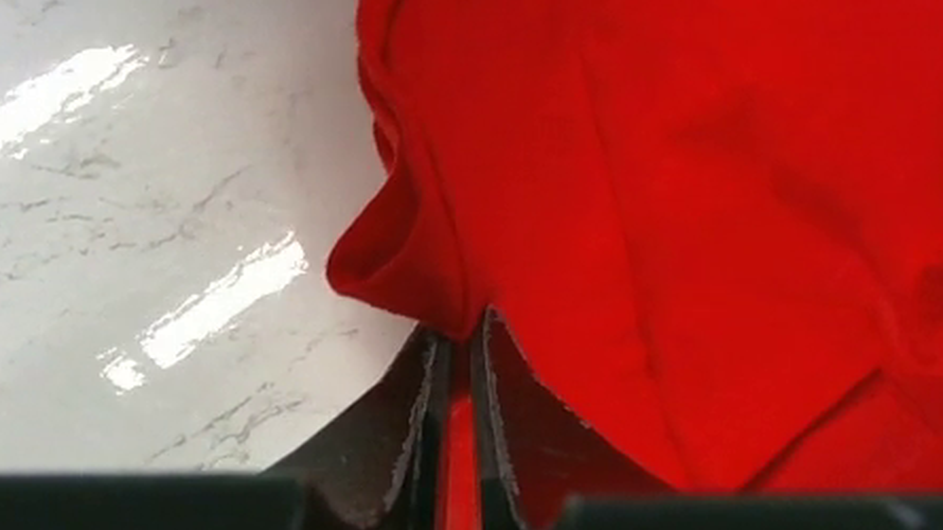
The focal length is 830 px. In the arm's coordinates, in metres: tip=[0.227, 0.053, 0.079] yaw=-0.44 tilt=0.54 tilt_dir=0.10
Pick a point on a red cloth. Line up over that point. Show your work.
Red cloth: at (702, 66)
Spot straight below the gripper: (323, 145)
Error right in the picture: about 0.114 m
Error up in the picture: about -0.001 m
Picture right, in the arm's axes = (cos(yaw), sin(yaw)) = (cos(-0.44), sin(-0.44)) = (0.905, -0.426)
Picture up, in the arm's axes = (-sin(yaw), cos(yaw)) = (0.426, 0.905)
Move = error right * picture right + error up * picture up = 0.114 * (0.905, -0.426) + (-0.001) * (0.426, 0.905) = (0.103, -0.049) m
New position = tip + move = (0.227, 0.053) + (0.103, -0.049) = (0.330, 0.004) m
Distance to move = sqrt(0.103^2 + (-0.049)^2) = 0.114 m
Already lined up (within 0.02 m)? 0.114 >= 0.02, so no
